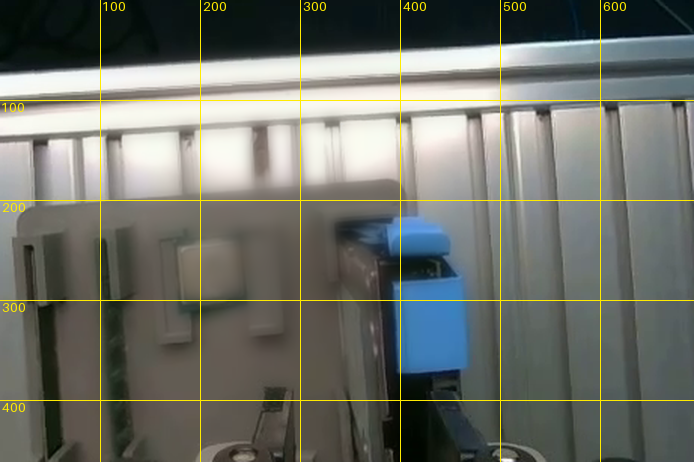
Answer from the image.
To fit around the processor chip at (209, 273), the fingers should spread three centimetres.
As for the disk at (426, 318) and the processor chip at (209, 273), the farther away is the processor chip.
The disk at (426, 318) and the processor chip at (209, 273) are seventeen centimetres apart.
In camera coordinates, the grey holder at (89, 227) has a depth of thirty-two centimetres.
